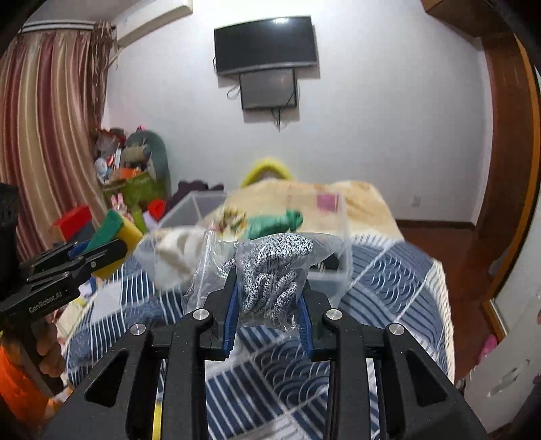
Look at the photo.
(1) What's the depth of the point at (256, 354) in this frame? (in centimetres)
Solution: I'd estimate 18.6 cm.
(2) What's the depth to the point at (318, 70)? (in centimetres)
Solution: 114.6 cm or so.
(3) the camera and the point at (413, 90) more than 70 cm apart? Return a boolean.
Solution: true
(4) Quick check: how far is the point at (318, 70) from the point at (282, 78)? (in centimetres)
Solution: About 27.2 cm, straight-line.
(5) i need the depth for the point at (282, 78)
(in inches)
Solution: The depth is 46.0 in.
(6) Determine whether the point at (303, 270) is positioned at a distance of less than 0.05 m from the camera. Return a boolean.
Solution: false
